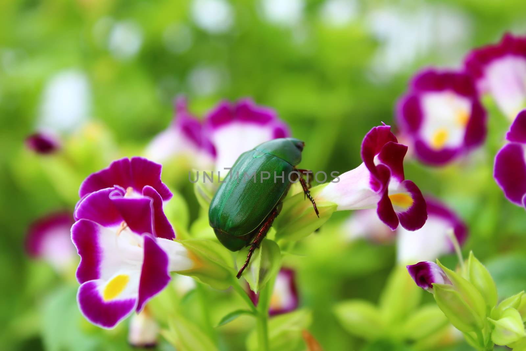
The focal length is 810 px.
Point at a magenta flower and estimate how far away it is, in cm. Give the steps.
Location: (123, 241)
Edge pixels: (113, 326), (134, 157)
Apparent span = sqrt((134 - 113)^2 + (326 - 157)^2) = 170 px
Physical span ≈ 2.8 cm
Depth = focal length * physical span / apparent span = 810 * 2.8 / 170 = 13.3 cm
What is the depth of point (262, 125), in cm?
17.9
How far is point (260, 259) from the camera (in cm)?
13.5
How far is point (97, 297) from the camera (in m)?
0.133
